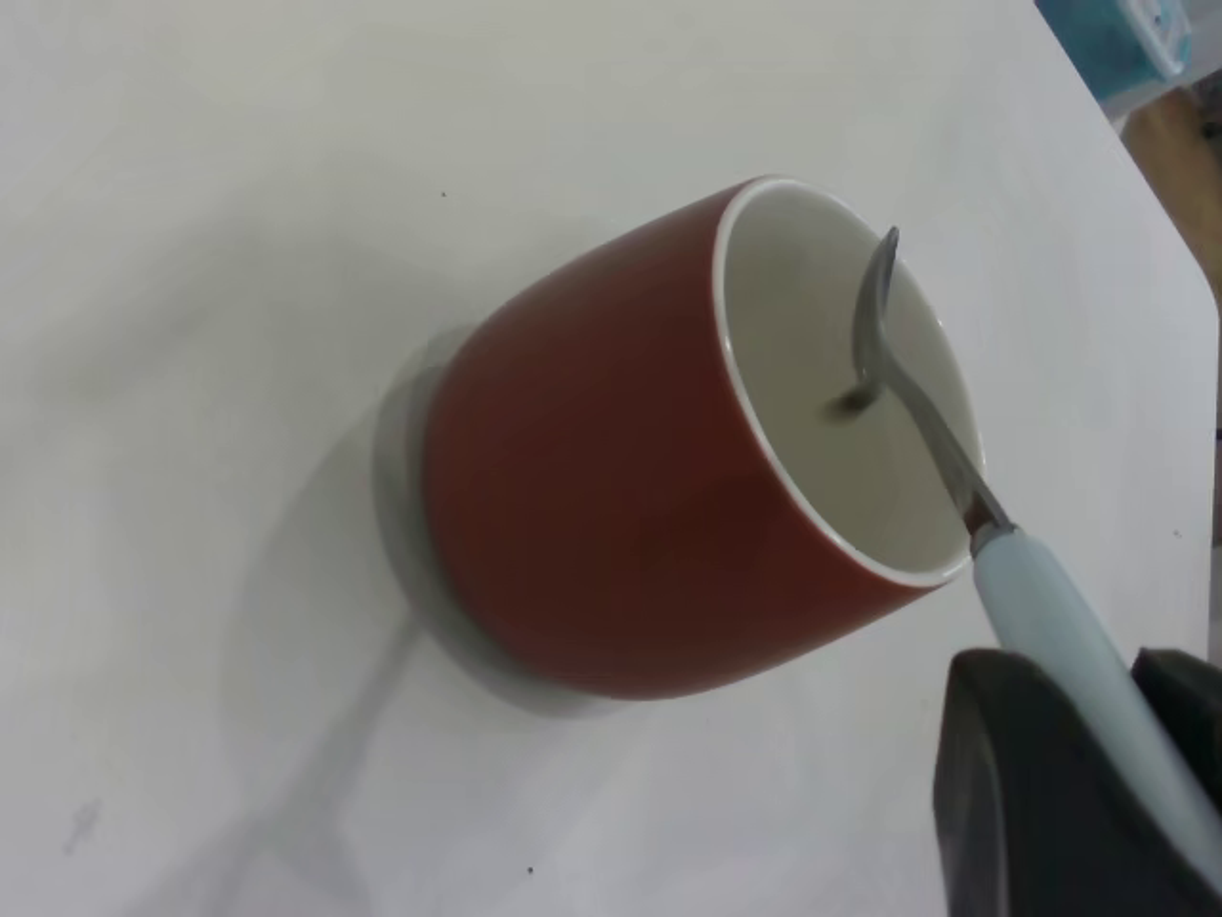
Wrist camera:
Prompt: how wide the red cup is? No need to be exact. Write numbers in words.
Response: nine centimetres

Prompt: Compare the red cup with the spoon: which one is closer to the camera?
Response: the spoon

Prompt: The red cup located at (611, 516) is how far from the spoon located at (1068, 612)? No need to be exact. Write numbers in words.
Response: nine centimetres

